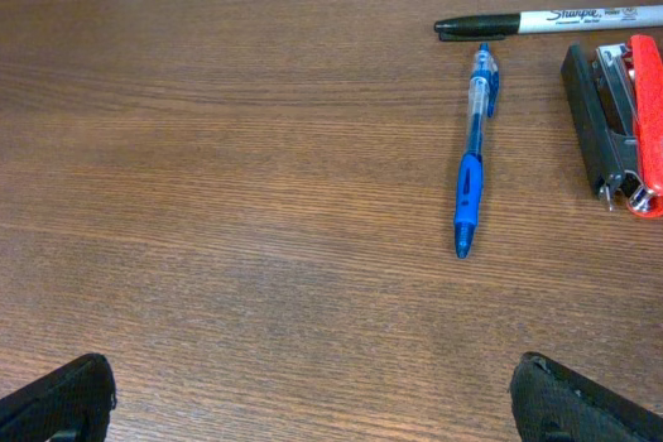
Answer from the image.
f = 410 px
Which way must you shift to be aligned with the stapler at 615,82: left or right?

Right

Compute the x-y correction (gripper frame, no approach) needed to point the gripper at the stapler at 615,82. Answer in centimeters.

Right 15.1 cm and up 4.8 cm

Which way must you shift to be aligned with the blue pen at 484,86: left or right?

Right

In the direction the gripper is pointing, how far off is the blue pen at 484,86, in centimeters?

Roughly 17.4 cm

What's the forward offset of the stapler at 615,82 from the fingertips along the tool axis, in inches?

Roughly 5.8 in

